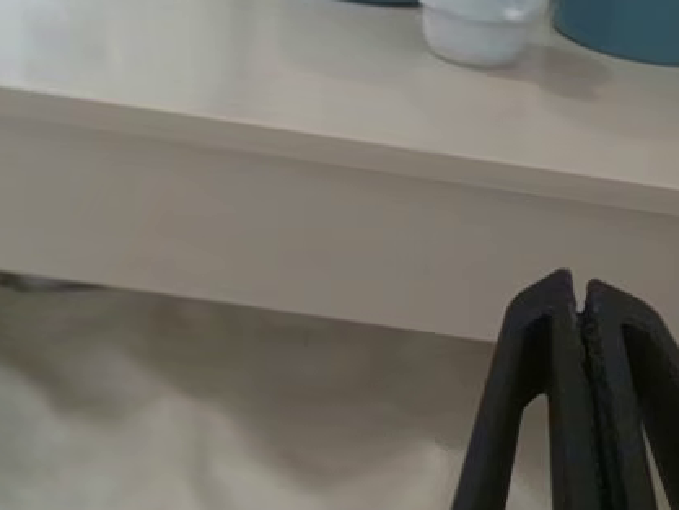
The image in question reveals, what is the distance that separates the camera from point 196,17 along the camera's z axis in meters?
0.658

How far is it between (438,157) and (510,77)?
12.9cm

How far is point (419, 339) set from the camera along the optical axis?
33.37 inches

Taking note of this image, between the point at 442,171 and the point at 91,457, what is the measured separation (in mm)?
411

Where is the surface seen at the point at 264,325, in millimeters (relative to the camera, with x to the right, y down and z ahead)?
(-55, 55, 850)

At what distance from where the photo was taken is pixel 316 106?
548 mm

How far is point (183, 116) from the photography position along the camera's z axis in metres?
0.527

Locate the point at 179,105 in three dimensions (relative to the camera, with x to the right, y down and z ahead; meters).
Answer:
(-0.073, -0.070, 0.534)

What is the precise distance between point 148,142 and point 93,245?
0.230 ft

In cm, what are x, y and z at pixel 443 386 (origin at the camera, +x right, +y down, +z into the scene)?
(8.0, 9.8, 80.2)

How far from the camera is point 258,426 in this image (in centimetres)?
77.9

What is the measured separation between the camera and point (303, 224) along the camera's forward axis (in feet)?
1.794

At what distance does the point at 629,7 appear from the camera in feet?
2.164

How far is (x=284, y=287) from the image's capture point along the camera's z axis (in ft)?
1.870

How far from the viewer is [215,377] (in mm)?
807
